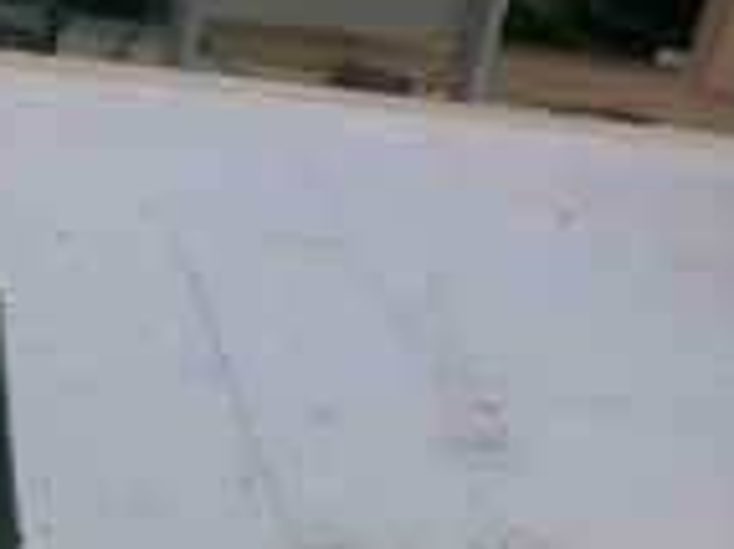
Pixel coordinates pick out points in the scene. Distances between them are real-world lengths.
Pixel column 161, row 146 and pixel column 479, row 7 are 180.4 cm apart.
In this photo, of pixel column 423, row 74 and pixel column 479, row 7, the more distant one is pixel column 423, row 74.
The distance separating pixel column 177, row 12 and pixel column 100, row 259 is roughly 164.7 cm.
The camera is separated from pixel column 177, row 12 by 186.8 cm.
